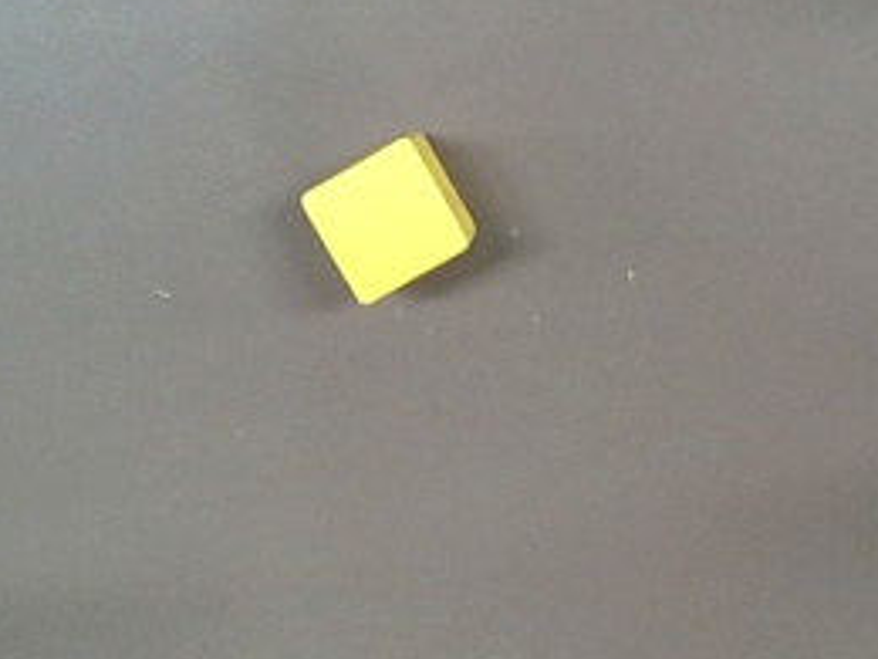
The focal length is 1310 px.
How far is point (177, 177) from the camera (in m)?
0.549
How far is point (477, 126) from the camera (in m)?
0.545
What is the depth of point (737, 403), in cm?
56.7
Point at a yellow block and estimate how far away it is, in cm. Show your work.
Position in the image: (393, 221)
Edge pixels: (328, 253), (452, 184)
Size in pixels = √((452 - 328)² + (253 - 184)²) = 142 px
Actual size ≈ 5.5 cm
Distance = focal length × actual size / size in pixels = 1310 × 5.5 / 142 = 50.7 cm
